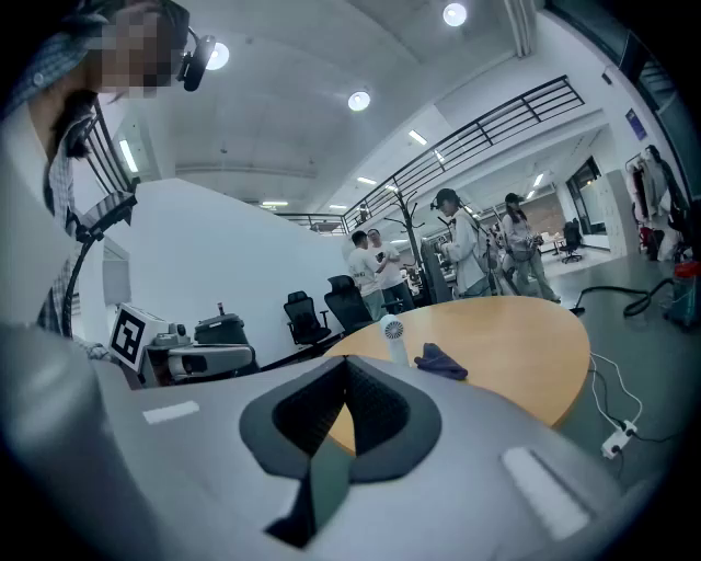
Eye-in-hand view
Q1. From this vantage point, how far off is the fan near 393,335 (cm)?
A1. About 40.4 centimeters from the camera.

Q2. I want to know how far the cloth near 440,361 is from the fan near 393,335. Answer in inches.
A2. Approximately 6.0 inches.

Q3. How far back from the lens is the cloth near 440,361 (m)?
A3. Roughly 0.384 meters.

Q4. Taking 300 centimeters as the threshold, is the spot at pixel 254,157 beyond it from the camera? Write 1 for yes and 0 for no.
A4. 1

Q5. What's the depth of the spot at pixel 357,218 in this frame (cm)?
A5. Approximately 507.4 centimeters.

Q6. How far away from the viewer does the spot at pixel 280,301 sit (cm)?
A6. I'd estimate 258.0 centimeters.

